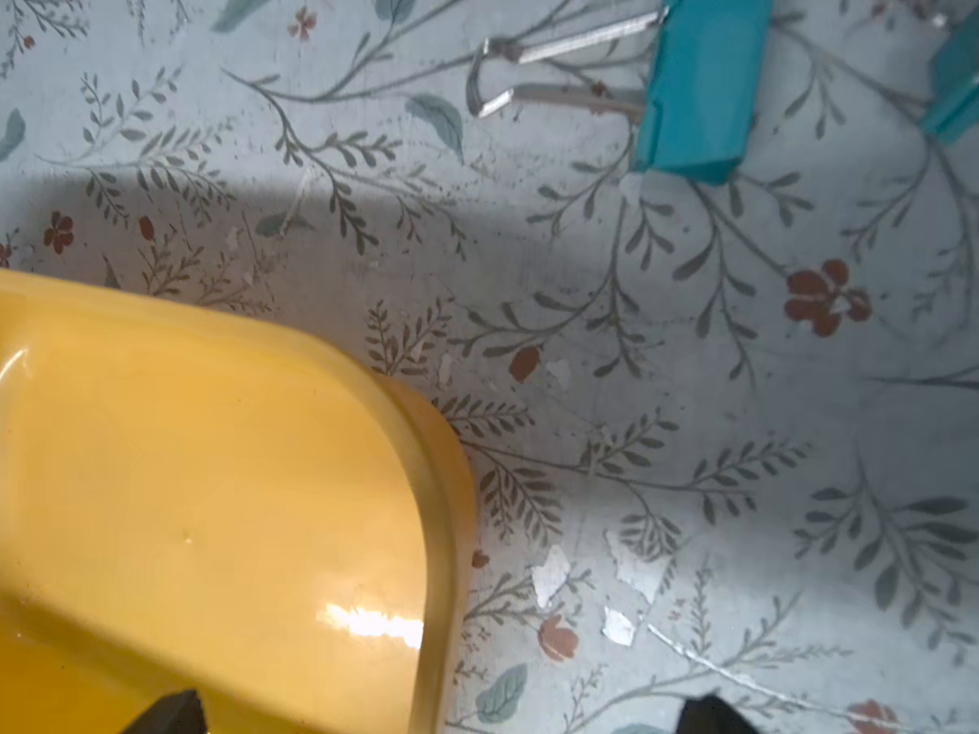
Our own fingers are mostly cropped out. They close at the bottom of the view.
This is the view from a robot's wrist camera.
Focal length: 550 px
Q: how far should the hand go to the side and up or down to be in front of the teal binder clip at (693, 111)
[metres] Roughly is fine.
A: 0.06 to the right; 0.09 up
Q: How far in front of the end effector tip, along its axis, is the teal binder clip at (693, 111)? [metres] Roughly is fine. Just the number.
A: 0.09
